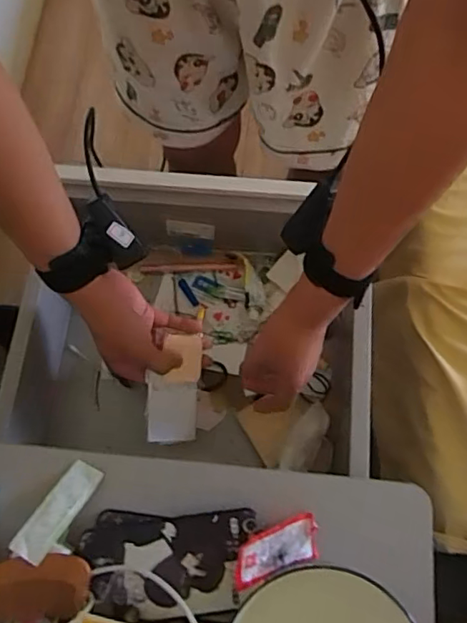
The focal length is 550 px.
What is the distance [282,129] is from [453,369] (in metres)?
0.38

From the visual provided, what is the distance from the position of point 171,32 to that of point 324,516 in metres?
0.51

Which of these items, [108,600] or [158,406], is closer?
[108,600]

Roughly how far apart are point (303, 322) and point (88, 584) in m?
0.28

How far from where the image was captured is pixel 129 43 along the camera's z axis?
60.5 cm

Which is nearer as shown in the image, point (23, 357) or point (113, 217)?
point (113, 217)

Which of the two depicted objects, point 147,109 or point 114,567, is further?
point 147,109

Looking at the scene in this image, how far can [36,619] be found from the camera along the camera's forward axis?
0.45m

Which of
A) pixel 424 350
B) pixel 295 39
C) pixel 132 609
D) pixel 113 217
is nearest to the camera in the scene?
pixel 132 609

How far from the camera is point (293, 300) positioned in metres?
0.50

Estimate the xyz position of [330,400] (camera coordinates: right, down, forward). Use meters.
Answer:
(0.115, 0.105, 0.650)

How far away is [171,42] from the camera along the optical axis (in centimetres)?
58.9

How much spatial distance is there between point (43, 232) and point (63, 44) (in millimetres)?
1311

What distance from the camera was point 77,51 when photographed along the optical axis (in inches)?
60.15

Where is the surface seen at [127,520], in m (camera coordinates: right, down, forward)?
(-0.092, 0.182, 0.479)

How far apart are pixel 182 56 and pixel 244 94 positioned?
14.0cm

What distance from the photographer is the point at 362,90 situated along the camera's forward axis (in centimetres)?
62.3

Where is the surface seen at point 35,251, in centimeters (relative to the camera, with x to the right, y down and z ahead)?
(-17.0, -5.2, 46.7)

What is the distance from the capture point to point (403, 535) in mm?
482

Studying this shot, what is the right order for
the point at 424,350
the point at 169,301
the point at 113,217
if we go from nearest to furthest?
1. the point at 113,217
2. the point at 169,301
3. the point at 424,350

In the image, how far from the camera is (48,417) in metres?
0.66

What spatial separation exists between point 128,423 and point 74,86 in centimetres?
120.2

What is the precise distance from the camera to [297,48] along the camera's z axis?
561 mm
